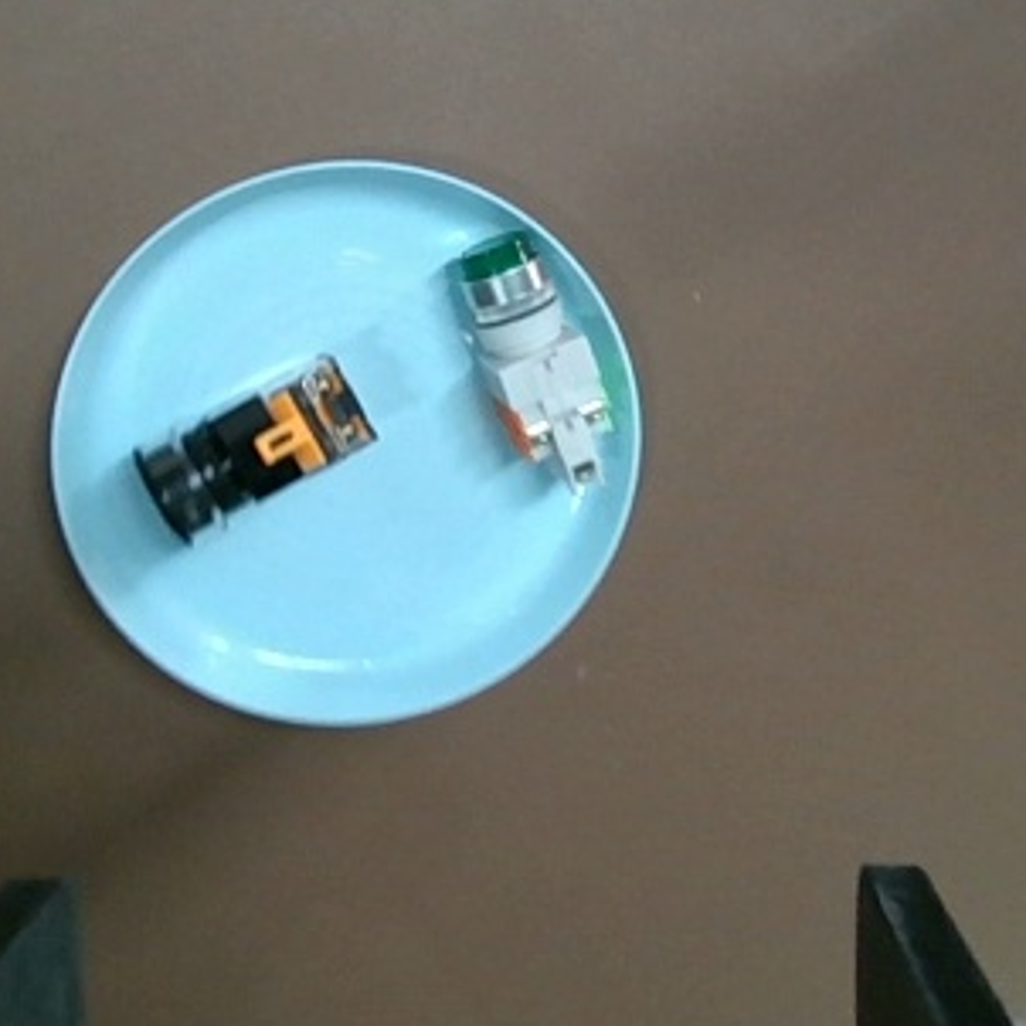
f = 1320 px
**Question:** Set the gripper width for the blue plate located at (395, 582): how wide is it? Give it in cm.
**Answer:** approximately 18.6 cm

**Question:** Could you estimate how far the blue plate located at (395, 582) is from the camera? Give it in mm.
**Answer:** approximately 447 mm

